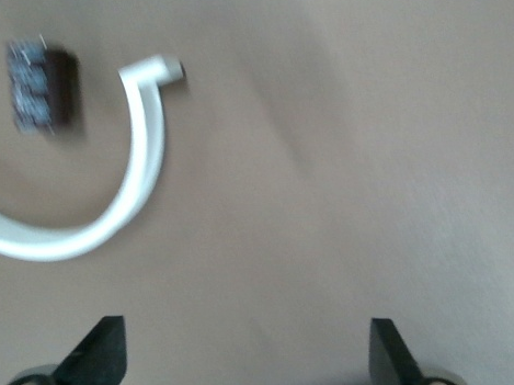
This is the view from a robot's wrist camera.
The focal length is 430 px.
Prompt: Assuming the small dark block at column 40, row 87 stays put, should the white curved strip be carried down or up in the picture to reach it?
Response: up

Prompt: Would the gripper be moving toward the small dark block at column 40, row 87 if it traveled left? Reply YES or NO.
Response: YES

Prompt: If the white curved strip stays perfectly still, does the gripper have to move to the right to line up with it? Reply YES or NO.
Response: NO

